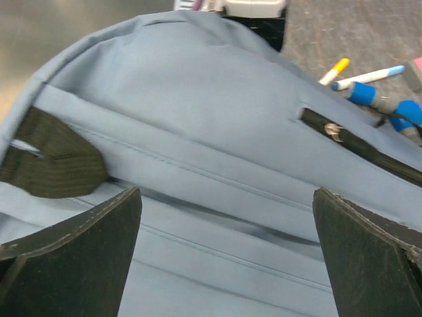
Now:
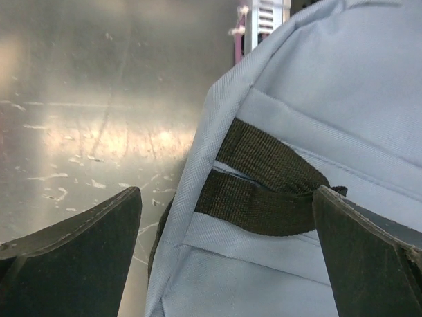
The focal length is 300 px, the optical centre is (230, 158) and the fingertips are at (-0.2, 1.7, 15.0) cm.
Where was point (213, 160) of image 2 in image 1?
[11, 139]
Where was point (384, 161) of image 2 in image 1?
[177, 144]
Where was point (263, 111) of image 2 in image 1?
[57, 102]
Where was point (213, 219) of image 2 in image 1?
[14, 188]
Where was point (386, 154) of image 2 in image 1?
[180, 138]
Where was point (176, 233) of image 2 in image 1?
out of view
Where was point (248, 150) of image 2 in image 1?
[39, 131]
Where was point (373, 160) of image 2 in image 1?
[165, 143]
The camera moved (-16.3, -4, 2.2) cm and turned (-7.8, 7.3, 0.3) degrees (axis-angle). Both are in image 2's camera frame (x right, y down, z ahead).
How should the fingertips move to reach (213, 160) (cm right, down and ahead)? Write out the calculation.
In image 1: (11, 139)
Lens distortion: small
With the camera's turn undone = (11, 139) rotated by (7.8, -7.3, -0.3) degrees = (-59, 94)
Parallax in x = -59 − 213 = -272 px
Pixels from centre = -59 − 230 = -289 px
Depth = (focal length × move right − pixels from centre × move ahead) ÷ parallax = (300 × (-16.3) − (-289) × 2.2) ÷ (-272) = (-4890 − (-635.8)) ÷ (-272) = -4254.2 ÷ (-272) = 15.6 cm
Right of the camera = (x − centre x) × depth ÷ focal length = (213 − 230) × 15.6 ÷ 300 = -0.9 cm
Down from the camera = (y − centre y) × depth ÷ focal length = (160 − 158) × 15.6 ÷ 300 = 0.1 cm
From the fingertips = (right, down, depth) − fingertips = (-0.9, 0.1, 15.6) − (-0.2, 1.7, 15.0) = (-0.7, -1.6, 0.6) cm
Is that point where the fingertips would close? no
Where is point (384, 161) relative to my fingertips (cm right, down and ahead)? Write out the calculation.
In image 1: (177, 144)
Lens distortion: small
With the camera's turn undone = (177, 144) rotated by (7.8, -7.3, -0.3) degrees = (135, 102)
Parallax in x = 135 − 384 = -249 px
Pixels from centre = 135 − 230 = -95 px
Depth = (focal length × move right − pixels from centre × move ahead) ÷ parallax = (300 × (-16.3) − (-95) × 2.2) ÷ (-249) = (-4890 − (-209)) ÷ (-249) = -4681 ÷ (-249) = 18.8 cm
Right of the camera = (x − centre x) × depth ÷ focal length = (384 − 230) × 18.8 ÷ 300 = 9.7 cm
Down from the camera = (y − centre y) × depth ÷ focal length = (161 − 158) × 18.8 ÷ 300 = 0.2 cm
From the fingertips = (right, down, depth) − fingertips = (9.7, 0.2, 18.8) − (-0.2, 1.7, 15.0) = (9.9, -1.5, 3.8) cm
Is that point where the fingertips would close? no
